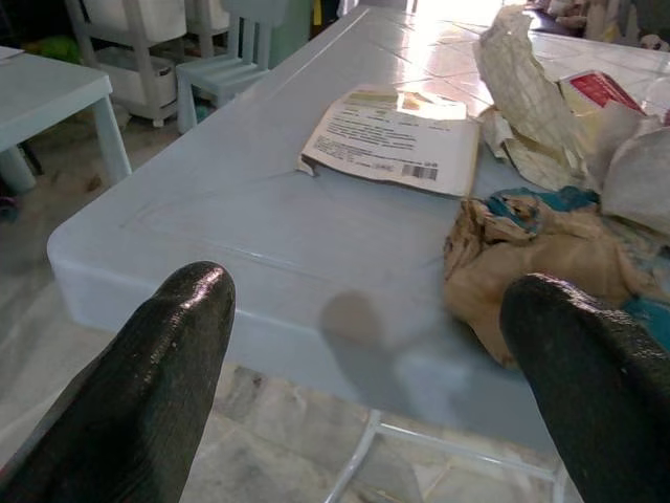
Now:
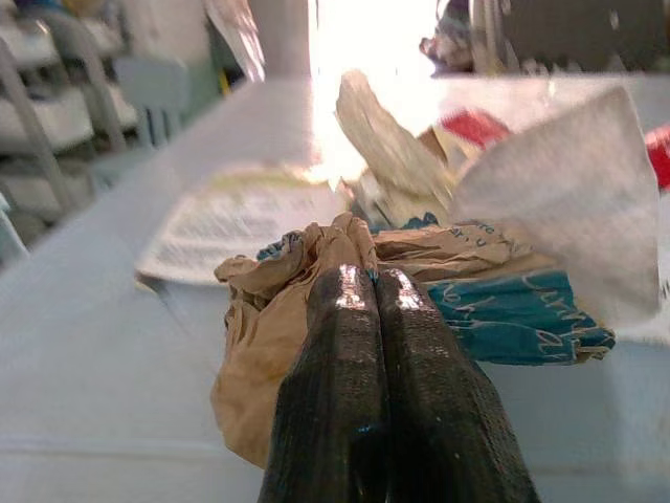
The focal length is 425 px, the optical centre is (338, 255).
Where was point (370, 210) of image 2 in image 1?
[497, 147]
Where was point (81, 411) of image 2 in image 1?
[270, 244]
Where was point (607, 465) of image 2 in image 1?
out of view
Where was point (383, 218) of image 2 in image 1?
[507, 158]
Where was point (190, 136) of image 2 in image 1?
[313, 50]
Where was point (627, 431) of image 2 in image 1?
out of view
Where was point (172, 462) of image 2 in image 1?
[346, 290]
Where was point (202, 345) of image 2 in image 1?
[355, 220]
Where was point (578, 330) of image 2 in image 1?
out of view
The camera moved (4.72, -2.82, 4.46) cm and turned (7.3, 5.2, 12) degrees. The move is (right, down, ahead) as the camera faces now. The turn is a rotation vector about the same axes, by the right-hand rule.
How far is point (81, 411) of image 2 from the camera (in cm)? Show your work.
Match in image 1: (270, 244)
Lens distortion: small
Corrected for the turn = (270, 244) rotated by (-7.3, -5.2, -12) degrees = (234, 317)
Disparity in x = 234 - 81 = 153 px
Pixels from centre = 234 - 338 = -104 px
Depth = (focal length * move right - pixels from centre * move ahead) / disparity = (425 * 4.72 - (-104) * 4.46) / 153 = (2006 - (-463.84)) / 153 = 2469.84 / 153 = 16.1 cm
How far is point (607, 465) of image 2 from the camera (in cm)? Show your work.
Match in image 1: out of view, so can't triangulate
Depth by eye ~ 13.8 cm
